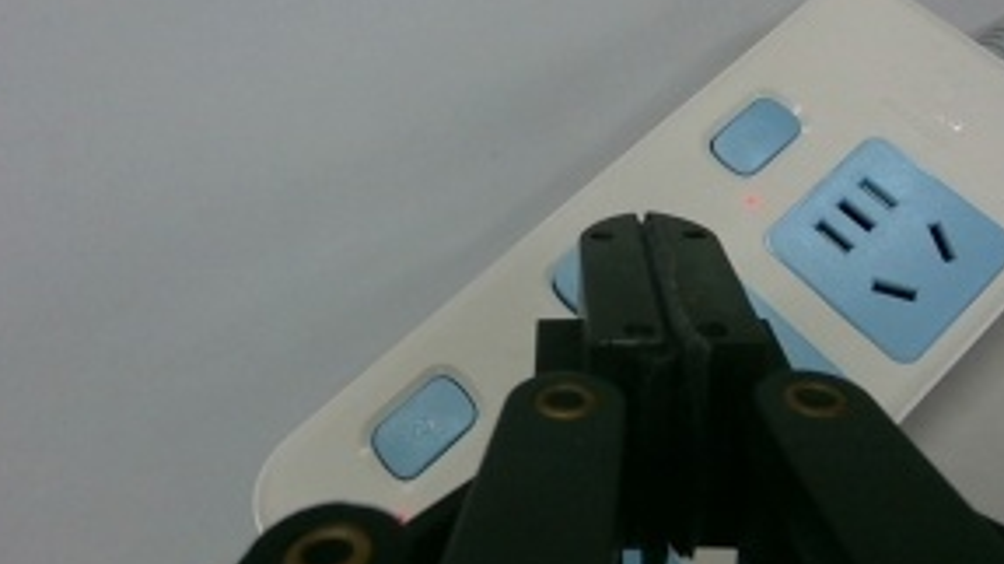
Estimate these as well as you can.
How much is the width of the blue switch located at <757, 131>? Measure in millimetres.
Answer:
11
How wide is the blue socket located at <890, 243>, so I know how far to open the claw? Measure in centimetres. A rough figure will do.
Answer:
3
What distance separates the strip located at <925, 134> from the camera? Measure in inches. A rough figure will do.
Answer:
6
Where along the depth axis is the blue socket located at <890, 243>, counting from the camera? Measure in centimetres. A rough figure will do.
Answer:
14
